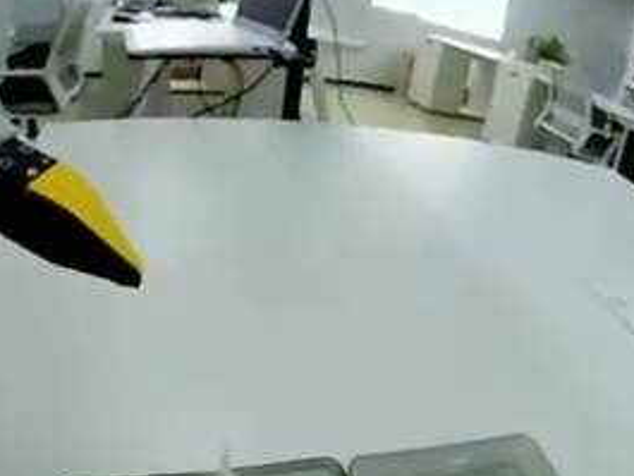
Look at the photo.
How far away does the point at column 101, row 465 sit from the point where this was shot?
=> It's about 211 mm away.
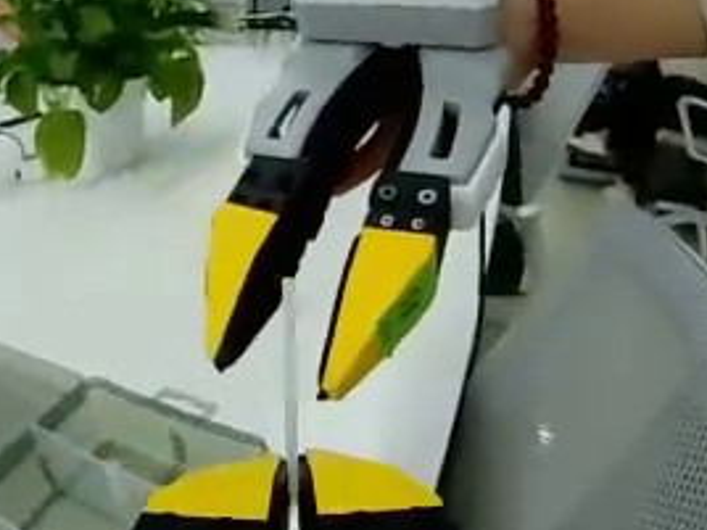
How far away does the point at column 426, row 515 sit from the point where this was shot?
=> It's about 83 mm away.
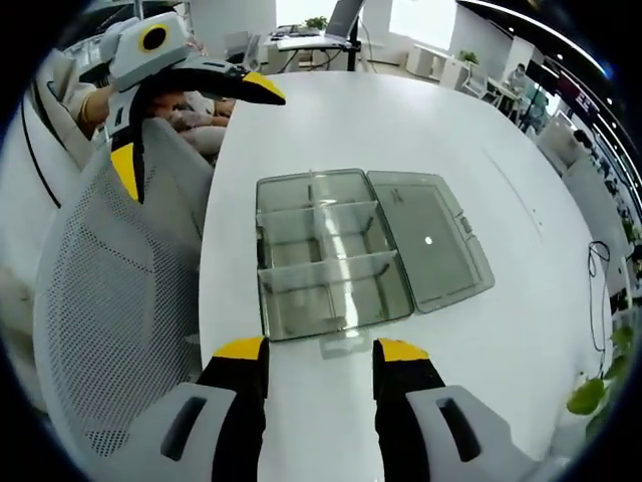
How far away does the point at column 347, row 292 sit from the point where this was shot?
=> It's about 201 mm away.
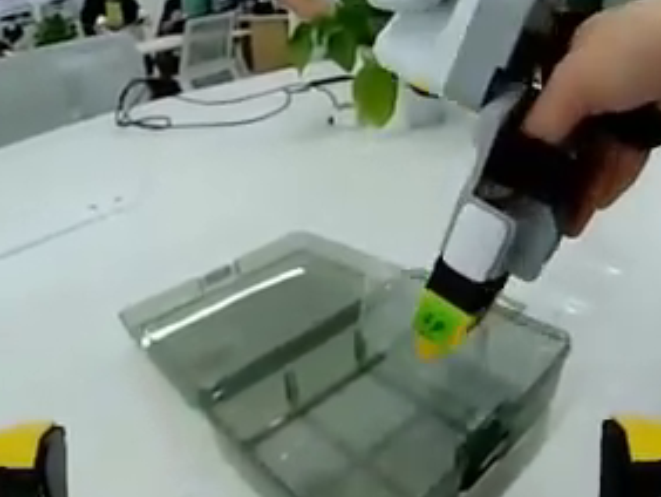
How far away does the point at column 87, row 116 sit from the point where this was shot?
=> It's about 1089 mm away.
